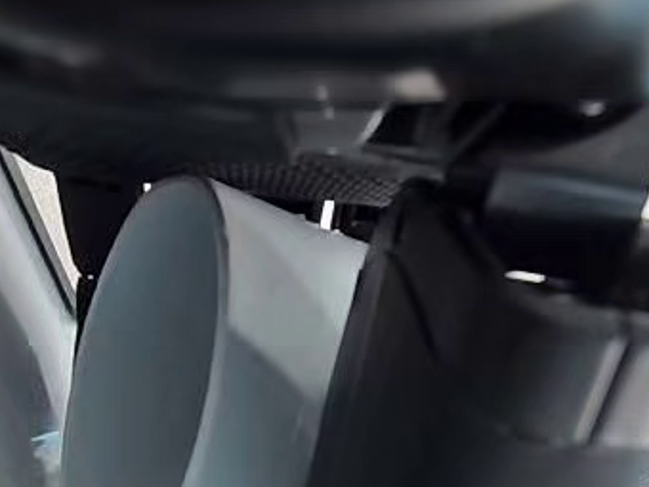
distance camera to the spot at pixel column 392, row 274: 5.6 centimetres
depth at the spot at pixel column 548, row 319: 4.5 centimetres
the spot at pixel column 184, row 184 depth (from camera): 9.7 centimetres
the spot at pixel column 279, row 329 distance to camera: 7.9 centimetres
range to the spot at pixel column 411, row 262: 5.4 centimetres
